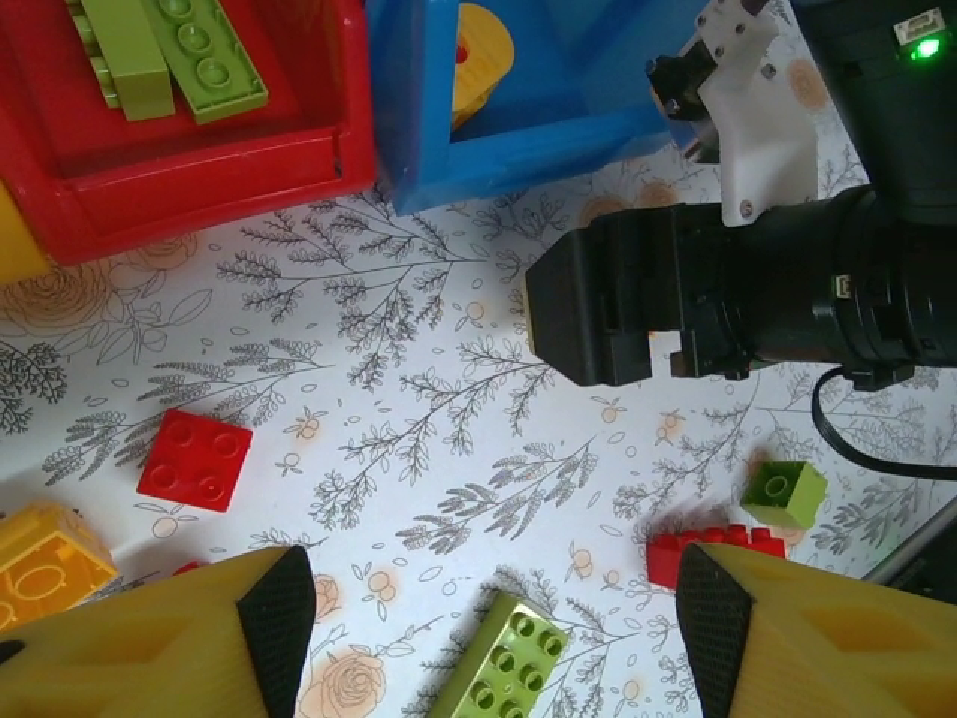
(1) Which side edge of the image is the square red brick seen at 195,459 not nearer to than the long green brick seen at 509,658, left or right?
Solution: right
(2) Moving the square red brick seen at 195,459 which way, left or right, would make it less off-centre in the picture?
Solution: right
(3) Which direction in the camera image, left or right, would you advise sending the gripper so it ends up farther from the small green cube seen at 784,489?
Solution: left
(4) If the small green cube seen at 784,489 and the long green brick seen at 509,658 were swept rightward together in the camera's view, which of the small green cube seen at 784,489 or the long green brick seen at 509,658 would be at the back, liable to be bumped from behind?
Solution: the long green brick
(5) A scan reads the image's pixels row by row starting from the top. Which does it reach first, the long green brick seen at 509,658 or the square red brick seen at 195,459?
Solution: the square red brick
